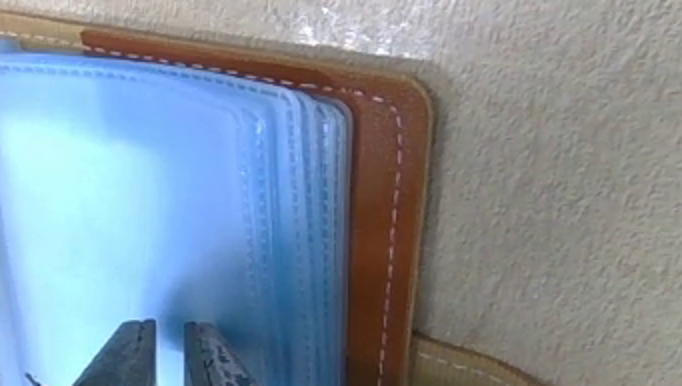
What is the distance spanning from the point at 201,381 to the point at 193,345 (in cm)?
2.2

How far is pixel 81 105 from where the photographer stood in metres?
0.139

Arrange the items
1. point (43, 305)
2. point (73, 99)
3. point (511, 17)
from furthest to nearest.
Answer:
point (43, 305) > point (73, 99) > point (511, 17)

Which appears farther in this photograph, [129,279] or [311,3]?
[129,279]

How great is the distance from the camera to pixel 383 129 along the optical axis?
0.123 meters

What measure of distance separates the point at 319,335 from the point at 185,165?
3.4cm

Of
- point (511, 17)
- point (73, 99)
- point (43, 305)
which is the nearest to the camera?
point (511, 17)

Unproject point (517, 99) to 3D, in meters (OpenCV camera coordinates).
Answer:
(0.022, -0.012, 0.117)

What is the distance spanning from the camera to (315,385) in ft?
0.471

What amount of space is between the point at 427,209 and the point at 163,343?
0.055 m

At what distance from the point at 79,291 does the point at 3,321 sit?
2.5 cm

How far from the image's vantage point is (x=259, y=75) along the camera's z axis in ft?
0.420

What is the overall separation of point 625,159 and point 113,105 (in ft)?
0.244

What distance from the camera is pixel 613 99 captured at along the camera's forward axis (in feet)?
0.369

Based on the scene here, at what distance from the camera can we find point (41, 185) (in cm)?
14.9

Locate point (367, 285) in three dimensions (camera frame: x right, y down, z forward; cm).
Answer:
(0.3, 1.4, 13.4)

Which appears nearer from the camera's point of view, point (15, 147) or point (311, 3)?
point (311, 3)

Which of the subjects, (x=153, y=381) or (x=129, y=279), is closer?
(x=153, y=381)

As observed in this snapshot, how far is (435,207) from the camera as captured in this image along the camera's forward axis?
0.128m

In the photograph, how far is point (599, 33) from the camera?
0.110 m

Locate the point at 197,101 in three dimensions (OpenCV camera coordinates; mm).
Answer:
(-22, -14, 130)

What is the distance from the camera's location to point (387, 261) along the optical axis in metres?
0.131
